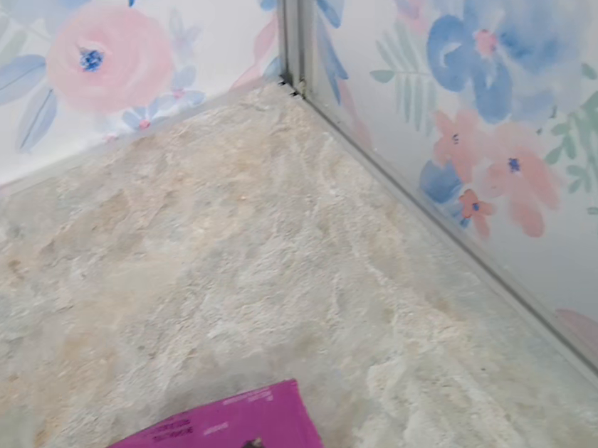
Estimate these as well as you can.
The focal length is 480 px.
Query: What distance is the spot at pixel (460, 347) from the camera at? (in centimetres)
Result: 40.9 centimetres
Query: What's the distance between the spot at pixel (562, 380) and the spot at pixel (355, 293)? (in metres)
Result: 0.175 metres
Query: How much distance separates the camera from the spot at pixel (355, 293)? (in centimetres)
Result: 44.6 centimetres
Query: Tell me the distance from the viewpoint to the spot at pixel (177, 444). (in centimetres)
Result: 29.0 centimetres
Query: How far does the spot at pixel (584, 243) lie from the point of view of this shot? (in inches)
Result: 14.5 inches
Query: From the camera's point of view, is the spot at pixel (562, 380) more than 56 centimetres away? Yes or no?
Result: No
